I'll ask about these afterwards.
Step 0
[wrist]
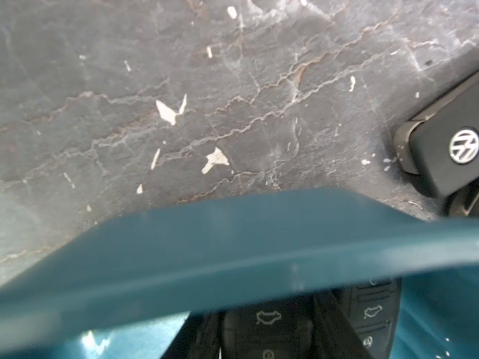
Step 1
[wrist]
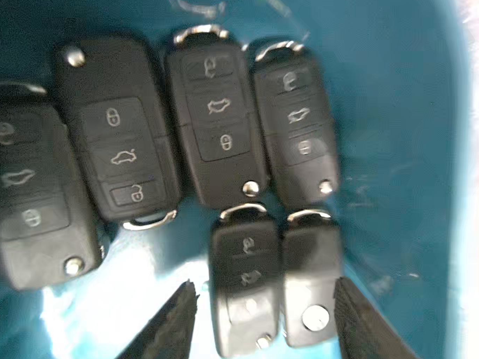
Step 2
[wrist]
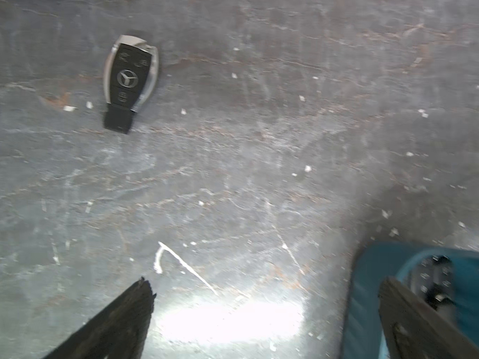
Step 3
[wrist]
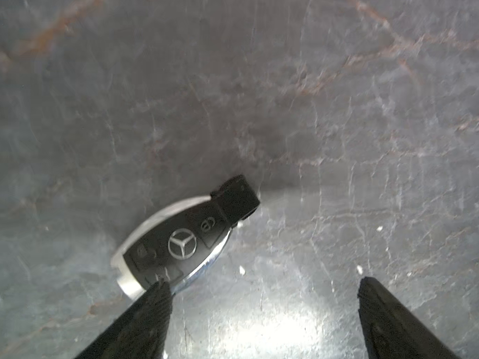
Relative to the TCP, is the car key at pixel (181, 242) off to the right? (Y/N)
N
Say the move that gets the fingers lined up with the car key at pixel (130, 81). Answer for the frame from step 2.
left 10.9cm; up 5.7cm
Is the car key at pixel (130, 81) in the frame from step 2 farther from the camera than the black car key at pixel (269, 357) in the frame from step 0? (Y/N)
Y
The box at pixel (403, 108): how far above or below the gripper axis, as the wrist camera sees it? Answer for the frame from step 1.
up 6.8cm
